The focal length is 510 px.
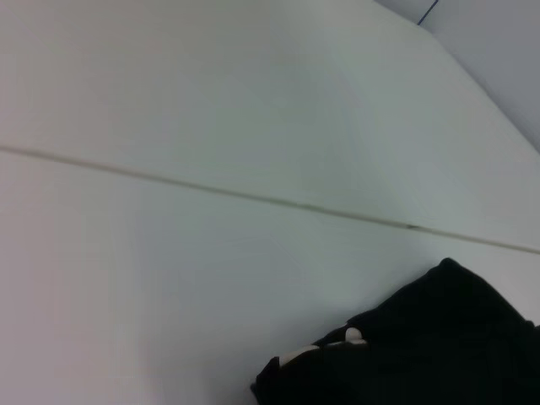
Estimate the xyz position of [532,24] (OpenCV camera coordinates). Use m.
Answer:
(0.442, -0.298, 0.853)

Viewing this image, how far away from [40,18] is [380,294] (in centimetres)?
27.8

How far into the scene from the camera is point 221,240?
279mm

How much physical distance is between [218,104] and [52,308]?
0.711 feet

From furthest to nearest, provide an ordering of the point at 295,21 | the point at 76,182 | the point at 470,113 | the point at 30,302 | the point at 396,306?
1. the point at 470,113
2. the point at 295,21
3. the point at 396,306
4. the point at 76,182
5. the point at 30,302

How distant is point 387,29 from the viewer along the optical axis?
834 mm

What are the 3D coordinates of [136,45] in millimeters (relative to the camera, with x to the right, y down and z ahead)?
(-92, -115, 371)

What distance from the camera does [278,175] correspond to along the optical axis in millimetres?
355

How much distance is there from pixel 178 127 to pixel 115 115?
0.137 ft

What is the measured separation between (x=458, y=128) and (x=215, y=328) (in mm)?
533

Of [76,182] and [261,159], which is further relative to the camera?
[261,159]

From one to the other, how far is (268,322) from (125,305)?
0.241 ft

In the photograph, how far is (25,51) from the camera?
0.982 feet

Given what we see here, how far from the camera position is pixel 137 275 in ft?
0.763

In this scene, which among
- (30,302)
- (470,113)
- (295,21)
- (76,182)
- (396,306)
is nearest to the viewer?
(30,302)

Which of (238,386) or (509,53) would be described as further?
(509,53)

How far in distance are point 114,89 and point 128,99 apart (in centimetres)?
1.1

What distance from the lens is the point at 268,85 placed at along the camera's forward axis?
44.6 centimetres

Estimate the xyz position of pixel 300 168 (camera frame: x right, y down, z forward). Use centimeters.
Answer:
(2.7, -2.7, 37.8)

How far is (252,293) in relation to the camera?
0.264 meters

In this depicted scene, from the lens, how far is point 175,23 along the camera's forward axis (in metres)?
0.431

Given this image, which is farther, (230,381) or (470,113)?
(470,113)

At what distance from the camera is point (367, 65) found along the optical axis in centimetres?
64.2
